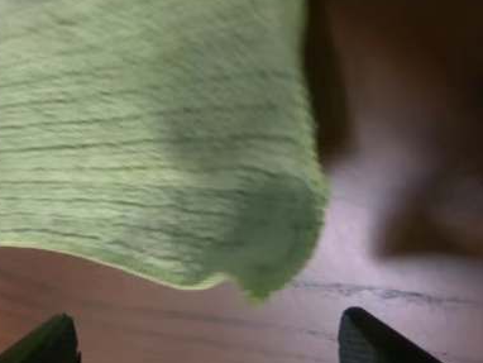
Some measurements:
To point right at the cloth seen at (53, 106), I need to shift 5.0 centimeters to the left and 4.0 centimeters up.
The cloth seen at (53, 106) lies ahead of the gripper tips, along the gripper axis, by 6.6 centimeters.
